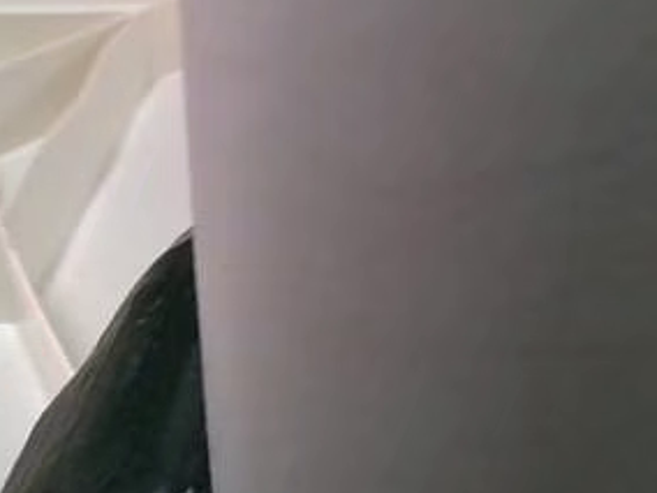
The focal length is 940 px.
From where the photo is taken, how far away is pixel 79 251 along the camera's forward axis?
26.8 cm

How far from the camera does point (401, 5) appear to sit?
4.4cm

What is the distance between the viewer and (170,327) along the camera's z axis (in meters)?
0.070

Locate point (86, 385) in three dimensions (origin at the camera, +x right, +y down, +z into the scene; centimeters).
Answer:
(-1.7, 0.9, 6.8)

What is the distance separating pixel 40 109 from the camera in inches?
13.03

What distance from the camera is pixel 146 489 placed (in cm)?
6.1

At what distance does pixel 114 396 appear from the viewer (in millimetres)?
66

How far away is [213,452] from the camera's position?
0.063 meters

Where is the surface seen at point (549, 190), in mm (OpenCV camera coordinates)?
(11, -3, 47)

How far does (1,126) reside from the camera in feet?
1.056

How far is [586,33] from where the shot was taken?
0.141ft
